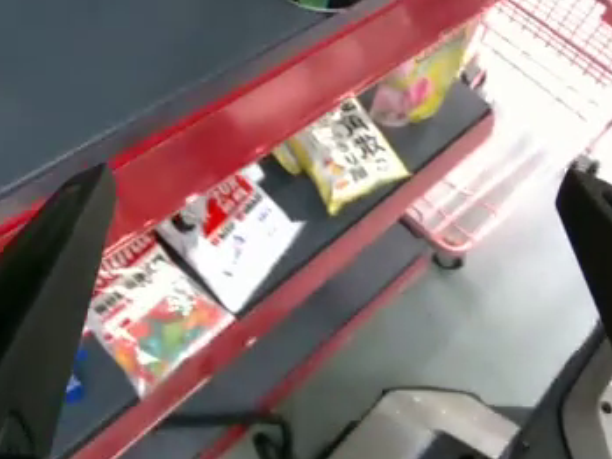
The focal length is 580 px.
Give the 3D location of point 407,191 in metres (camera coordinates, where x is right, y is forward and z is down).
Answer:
(0.138, 0.787, -0.051)

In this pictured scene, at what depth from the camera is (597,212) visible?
0.110m

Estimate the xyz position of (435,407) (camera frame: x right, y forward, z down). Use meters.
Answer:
(0.209, 0.942, 0.288)

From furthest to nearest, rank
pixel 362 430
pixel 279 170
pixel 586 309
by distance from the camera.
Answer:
pixel 586 309 > pixel 362 430 > pixel 279 170

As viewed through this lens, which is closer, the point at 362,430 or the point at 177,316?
the point at 177,316

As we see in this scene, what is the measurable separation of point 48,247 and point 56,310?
1.2cm

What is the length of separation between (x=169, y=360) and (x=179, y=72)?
0.407 metres

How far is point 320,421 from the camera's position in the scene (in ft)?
3.639

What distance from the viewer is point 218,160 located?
263 millimetres

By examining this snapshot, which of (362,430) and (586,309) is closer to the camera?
(362,430)

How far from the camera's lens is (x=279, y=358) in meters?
1.043

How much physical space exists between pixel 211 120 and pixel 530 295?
1.251m

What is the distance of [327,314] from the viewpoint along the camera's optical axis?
3.607 feet

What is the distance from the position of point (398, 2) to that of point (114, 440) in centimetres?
49.1

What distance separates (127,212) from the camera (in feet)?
0.784

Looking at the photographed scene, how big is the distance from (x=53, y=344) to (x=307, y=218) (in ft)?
2.030

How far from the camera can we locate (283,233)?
68.1cm

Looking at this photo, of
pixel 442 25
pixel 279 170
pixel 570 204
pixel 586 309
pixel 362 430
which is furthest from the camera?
pixel 586 309

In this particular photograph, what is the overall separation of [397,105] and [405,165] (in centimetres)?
8.1

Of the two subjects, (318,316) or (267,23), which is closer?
(267,23)

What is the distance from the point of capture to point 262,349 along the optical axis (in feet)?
3.423

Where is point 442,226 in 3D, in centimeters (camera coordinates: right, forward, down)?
(29.1, 123.4, -0.5)

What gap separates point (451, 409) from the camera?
0.944 m
